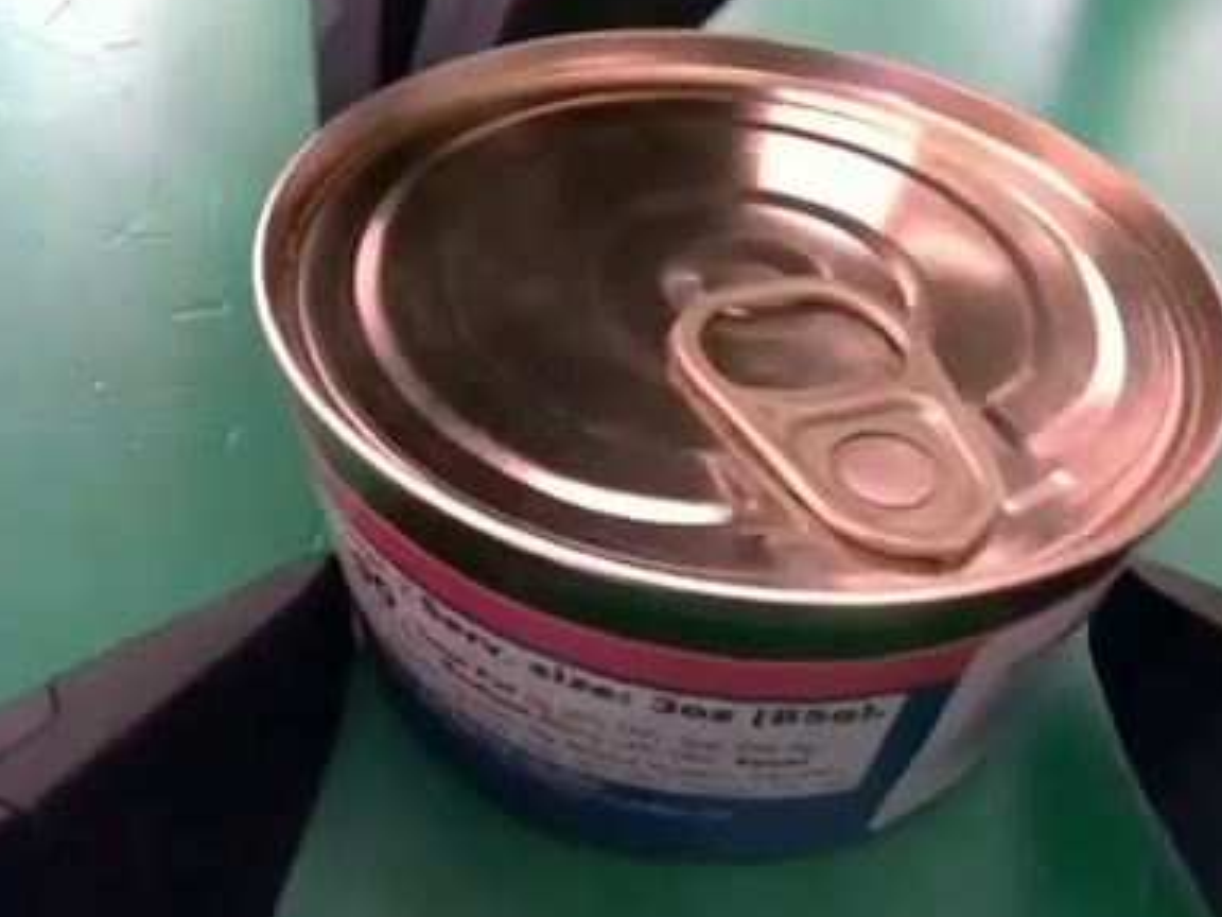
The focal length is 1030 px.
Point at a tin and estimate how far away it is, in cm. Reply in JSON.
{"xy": [752, 342], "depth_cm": 9.2}
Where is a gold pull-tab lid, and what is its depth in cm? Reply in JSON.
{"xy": [873, 447], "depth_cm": 8.2}
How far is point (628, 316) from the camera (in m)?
0.093
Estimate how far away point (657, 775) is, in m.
0.086
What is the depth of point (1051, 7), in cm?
25.7
